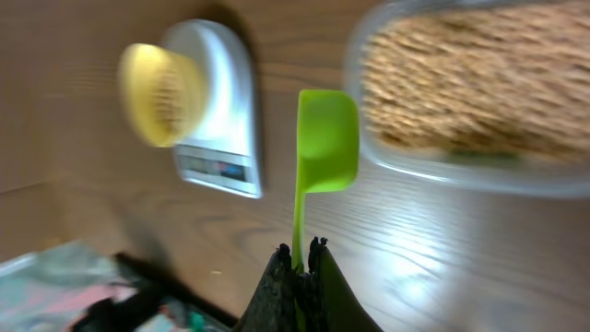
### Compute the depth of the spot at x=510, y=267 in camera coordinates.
25.1 cm.

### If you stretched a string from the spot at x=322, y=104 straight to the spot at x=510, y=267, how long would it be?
Around 24.6 cm, point to point.

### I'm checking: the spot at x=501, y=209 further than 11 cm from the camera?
Yes

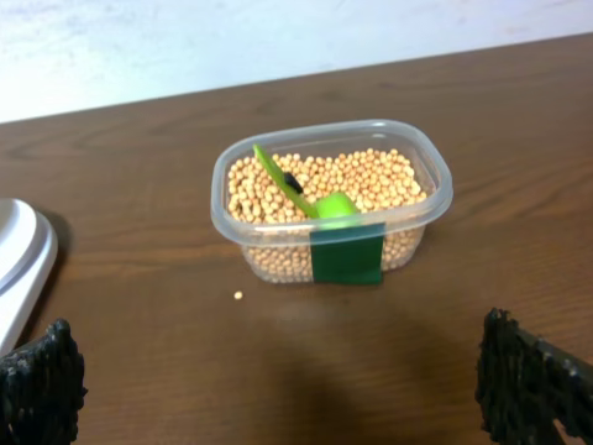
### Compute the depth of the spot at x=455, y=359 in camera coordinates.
24.2 cm.

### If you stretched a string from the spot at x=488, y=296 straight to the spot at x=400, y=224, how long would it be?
Around 8.8 cm, point to point.

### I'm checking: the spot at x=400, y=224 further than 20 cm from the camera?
Yes

